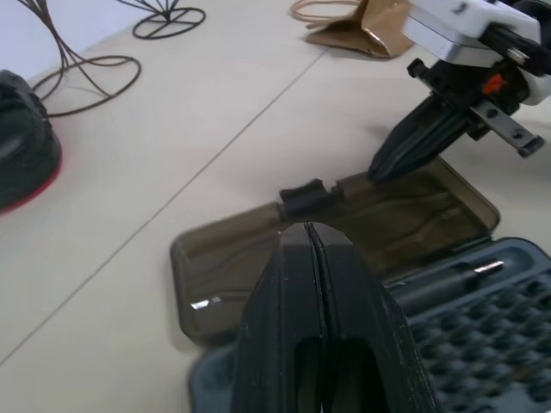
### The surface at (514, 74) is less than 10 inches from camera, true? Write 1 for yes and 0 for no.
1

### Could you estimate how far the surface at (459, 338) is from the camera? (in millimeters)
172 millimeters.

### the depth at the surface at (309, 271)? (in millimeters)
68 millimeters.

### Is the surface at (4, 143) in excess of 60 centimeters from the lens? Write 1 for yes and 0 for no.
0

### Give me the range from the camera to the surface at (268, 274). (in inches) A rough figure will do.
3 inches.

